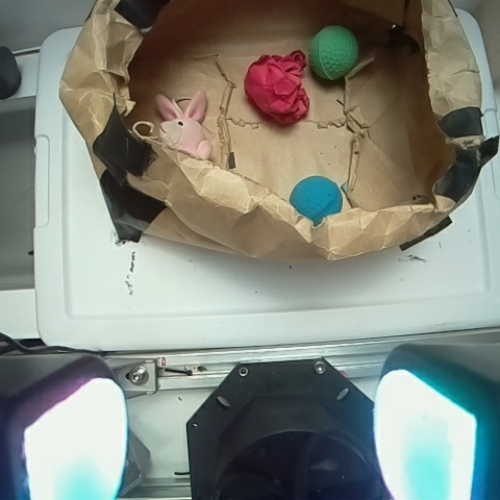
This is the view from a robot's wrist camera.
the green ball how wide
I need it in centimeters. Roughly is fine.

4

Estimate, in the real 3D scene, the distance from the green ball @ (334, 52) to the pink plush rabbit @ (183, 122). I need it in centimeters. Roughly is fine.

13

What depth does the camera see the white table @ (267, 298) at (centimeters)? Roughly is fine.

29

Estimate the distance that separates the red paper wad @ (277, 86) and the white table. I need it in centimeters. Roughly is fine.

17

How much distance separates the camera from the red paper wad (centimeters)? Roughly is fine.

26

